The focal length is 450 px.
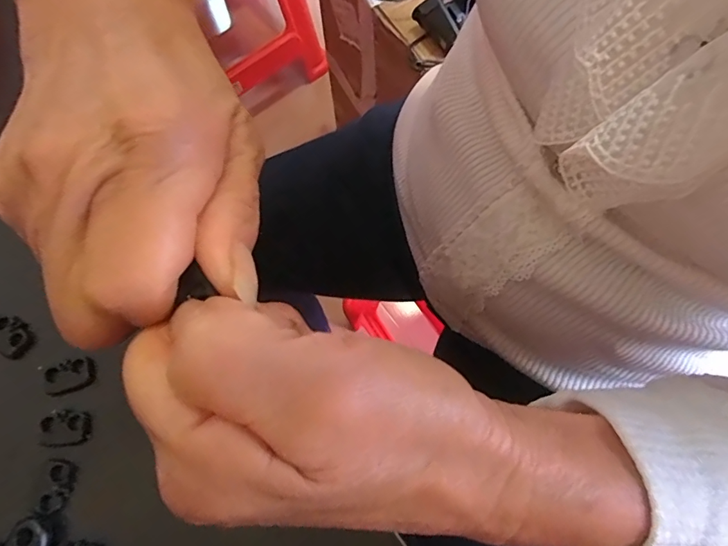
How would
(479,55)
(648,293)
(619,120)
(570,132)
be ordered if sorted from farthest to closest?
(479,55) > (648,293) > (570,132) > (619,120)

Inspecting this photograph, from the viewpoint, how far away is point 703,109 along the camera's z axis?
0.141 metres

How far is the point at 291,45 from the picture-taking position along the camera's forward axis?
1027mm

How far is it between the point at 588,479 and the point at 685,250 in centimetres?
15.9

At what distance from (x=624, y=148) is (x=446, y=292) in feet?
0.556

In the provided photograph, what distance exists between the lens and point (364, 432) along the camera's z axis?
0.096 meters

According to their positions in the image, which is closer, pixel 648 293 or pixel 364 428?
pixel 364 428

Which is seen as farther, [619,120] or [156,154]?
[619,120]

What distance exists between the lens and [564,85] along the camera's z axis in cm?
19.2

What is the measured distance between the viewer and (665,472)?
0.418 ft

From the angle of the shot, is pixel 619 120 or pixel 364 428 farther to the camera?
pixel 619 120

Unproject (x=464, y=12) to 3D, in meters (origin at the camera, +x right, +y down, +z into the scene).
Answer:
(0.115, -0.300, 0.518)

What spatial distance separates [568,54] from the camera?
0.189 m

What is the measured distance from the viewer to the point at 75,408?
176 millimetres

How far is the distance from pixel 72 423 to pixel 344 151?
35.2 centimetres

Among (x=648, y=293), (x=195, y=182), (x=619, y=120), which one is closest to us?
(x=195, y=182)

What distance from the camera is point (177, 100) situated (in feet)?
0.380

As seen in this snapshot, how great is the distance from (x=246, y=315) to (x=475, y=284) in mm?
204

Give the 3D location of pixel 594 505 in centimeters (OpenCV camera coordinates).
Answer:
(6.1, 6.1, 11.9)

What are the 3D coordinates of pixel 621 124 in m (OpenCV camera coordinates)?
(0.088, -0.051, 0.155)

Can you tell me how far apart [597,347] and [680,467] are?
14.7 cm

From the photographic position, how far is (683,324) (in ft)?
0.793

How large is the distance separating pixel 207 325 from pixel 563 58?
0.182 meters
